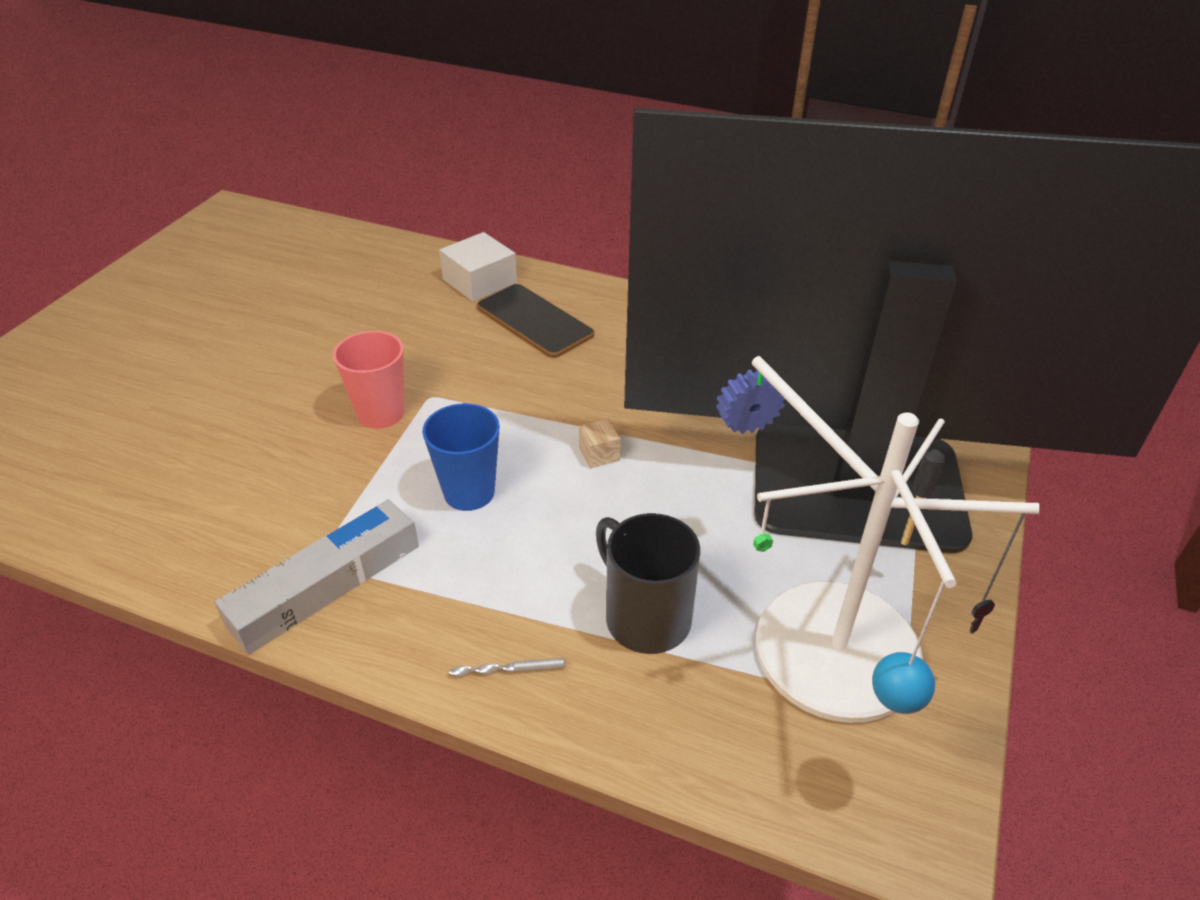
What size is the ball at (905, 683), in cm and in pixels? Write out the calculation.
Physical size ≈ 4.1 cm
Opposite edges: (872, 683), (934, 683)
Size in the image = 934 - 872 = 62 px
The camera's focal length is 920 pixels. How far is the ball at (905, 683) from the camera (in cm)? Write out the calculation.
Depth = focal length · physical size / size in the image = 920 · 4.1 / 62 = 60.8 cm
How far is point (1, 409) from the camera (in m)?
1.082
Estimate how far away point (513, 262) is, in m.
1.264
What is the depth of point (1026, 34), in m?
3.179
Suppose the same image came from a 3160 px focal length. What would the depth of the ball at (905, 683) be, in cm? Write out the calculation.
Depth = focal length · physical size / size in the image = 3160 · 4.1 / 62 = 209.0 cm
